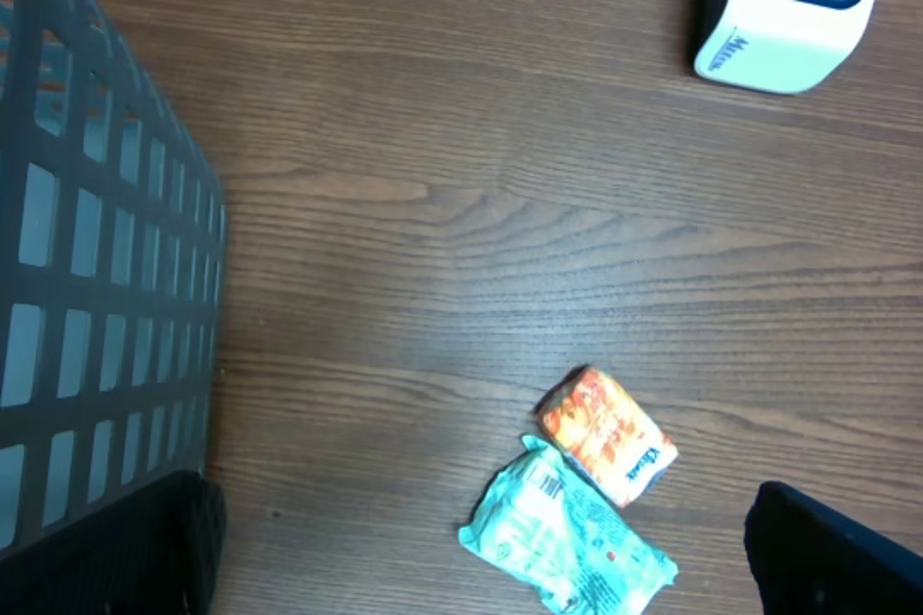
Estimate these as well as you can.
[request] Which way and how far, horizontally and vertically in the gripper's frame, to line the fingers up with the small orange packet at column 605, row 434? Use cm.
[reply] Right 7.7 centimetres; down 14.5 centimetres.
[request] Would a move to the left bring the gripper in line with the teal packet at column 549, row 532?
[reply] No.
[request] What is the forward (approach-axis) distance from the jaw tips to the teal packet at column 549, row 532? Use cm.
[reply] 17.2 centimetres.
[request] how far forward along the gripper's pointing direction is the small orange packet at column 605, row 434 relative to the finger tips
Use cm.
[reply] 19.9 centimetres.
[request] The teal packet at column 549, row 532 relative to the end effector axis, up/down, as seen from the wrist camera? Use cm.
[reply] Down 19.7 centimetres.
